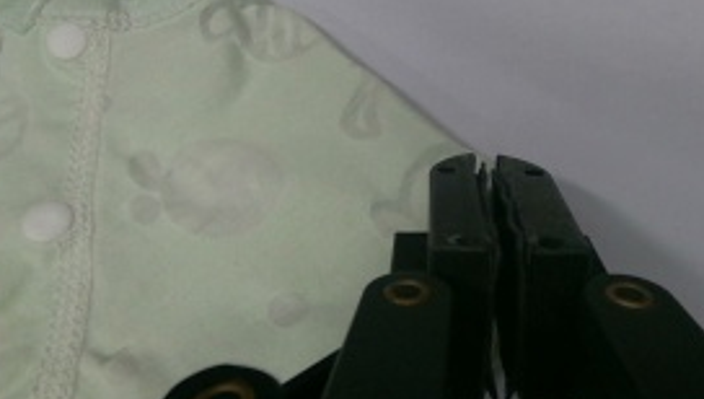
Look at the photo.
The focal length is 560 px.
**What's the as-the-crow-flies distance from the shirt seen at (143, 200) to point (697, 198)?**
~11.3 cm

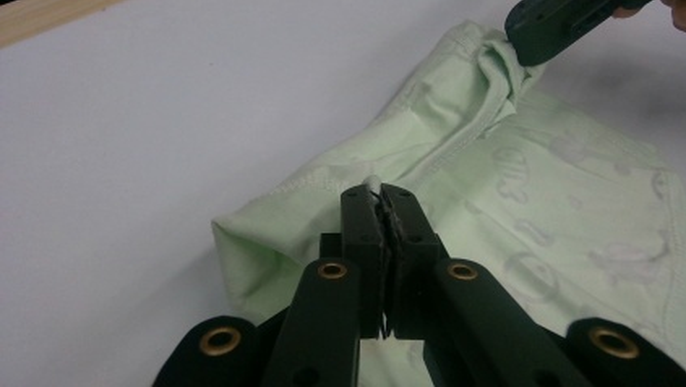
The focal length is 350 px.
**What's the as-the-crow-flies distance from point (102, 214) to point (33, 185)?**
~4.0 cm

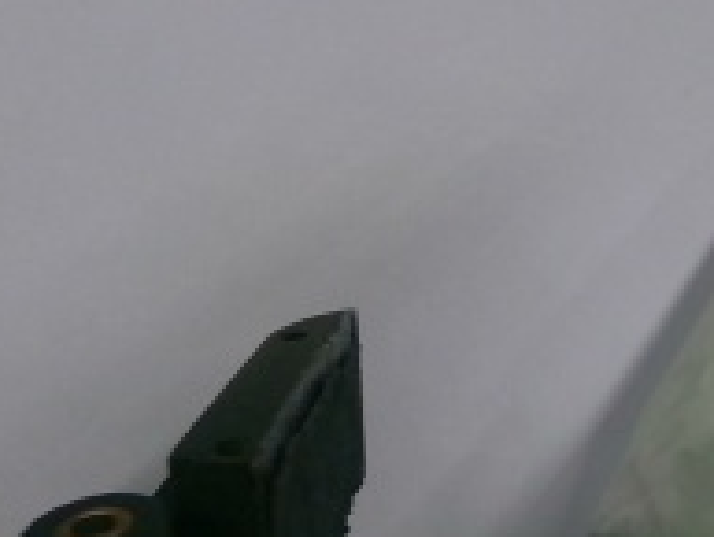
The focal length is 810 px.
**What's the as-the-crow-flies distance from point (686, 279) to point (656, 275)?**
~0.6 cm

